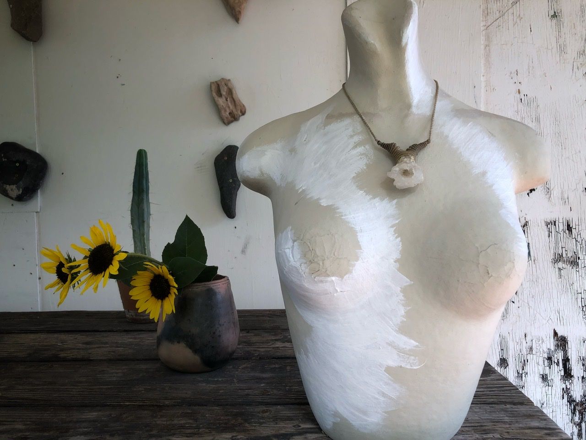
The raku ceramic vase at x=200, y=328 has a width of 109 millimetres.
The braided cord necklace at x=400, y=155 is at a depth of 672 millimetres.
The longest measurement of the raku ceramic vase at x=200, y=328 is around 157 millimetres.
